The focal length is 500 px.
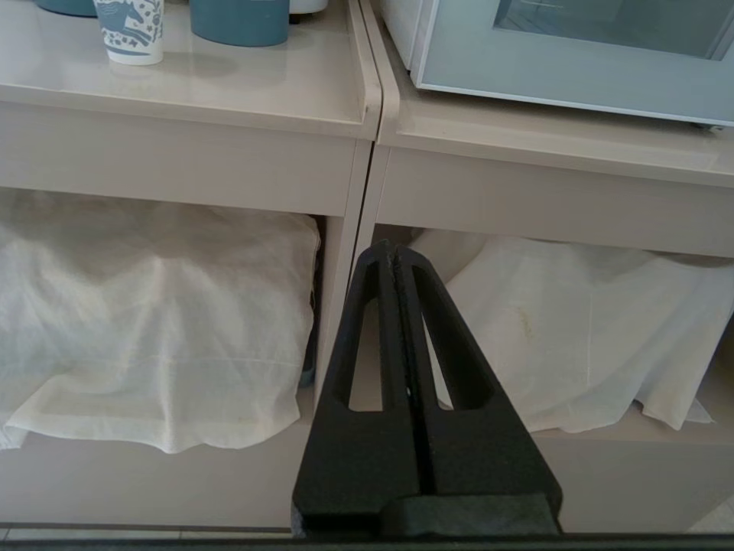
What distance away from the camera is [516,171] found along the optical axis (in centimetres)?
49.3

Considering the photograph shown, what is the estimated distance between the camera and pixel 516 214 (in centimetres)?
53.0

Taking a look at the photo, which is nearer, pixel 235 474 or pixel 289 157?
pixel 289 157

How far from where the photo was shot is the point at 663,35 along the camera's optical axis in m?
0.51

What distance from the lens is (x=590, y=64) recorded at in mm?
521

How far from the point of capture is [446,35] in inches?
19.21

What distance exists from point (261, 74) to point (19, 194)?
0.47m

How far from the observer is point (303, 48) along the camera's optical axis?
1.959 ft

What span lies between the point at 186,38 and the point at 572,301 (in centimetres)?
62.7

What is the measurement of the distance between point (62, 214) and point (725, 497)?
1.32 metres

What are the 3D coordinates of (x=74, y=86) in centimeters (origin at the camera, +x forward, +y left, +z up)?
(42.4, 25.3, 16.3)

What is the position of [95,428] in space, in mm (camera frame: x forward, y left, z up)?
(710, 395, -222)

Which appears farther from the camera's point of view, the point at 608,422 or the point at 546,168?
the point at 608,422

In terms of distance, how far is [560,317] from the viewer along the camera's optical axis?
76.4 centimetres

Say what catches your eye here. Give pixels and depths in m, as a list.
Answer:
- cup [129, 30]: 0.458 m

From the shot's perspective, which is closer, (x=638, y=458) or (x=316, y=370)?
(x=316, y=370)

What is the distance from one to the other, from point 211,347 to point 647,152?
600mm

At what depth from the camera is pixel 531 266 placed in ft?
2.34
